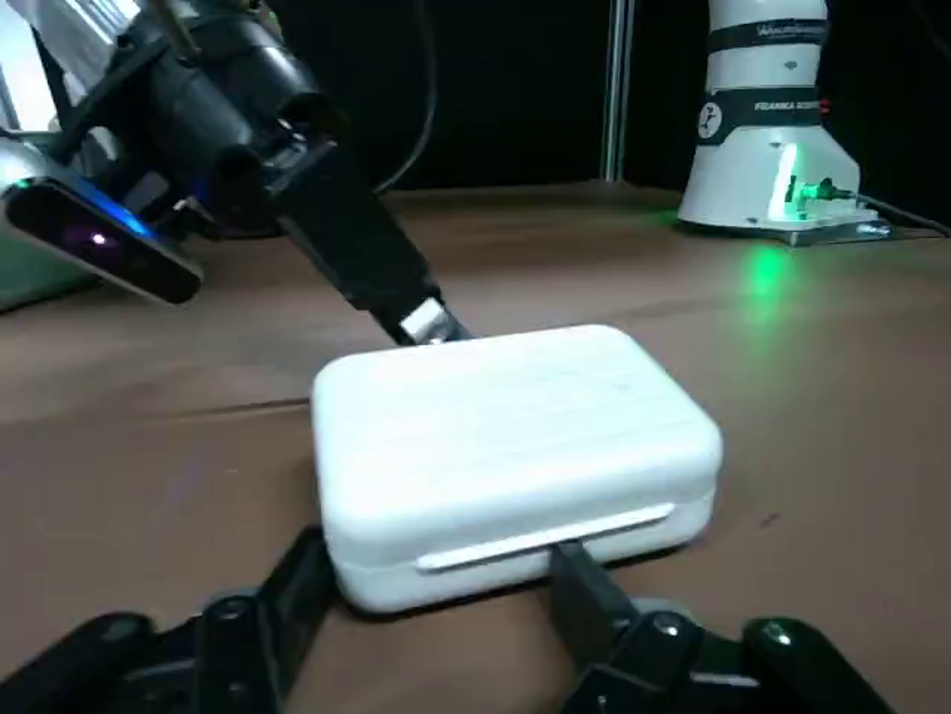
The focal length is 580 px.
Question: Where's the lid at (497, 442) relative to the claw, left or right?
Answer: right

